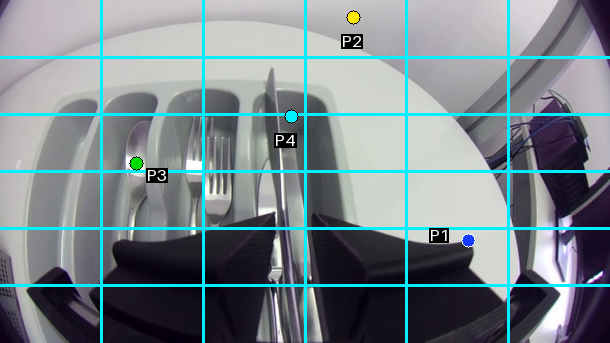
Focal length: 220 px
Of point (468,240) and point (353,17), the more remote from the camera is point (353,17).
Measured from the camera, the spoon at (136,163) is 0.150 m away.
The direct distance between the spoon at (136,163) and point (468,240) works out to 0.373 m.
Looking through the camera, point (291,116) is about 0.181 m away.
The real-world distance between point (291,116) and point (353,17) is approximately 0.300 m.
